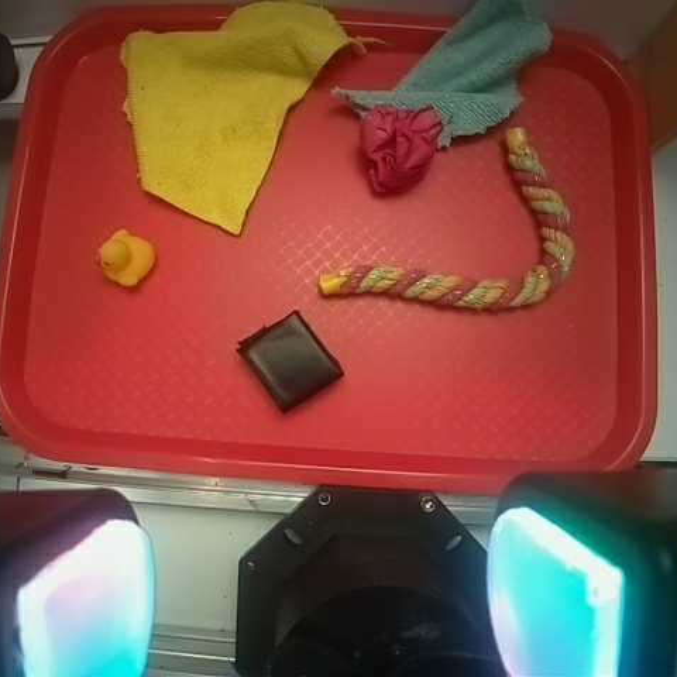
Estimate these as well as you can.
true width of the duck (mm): 32
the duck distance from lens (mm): 277
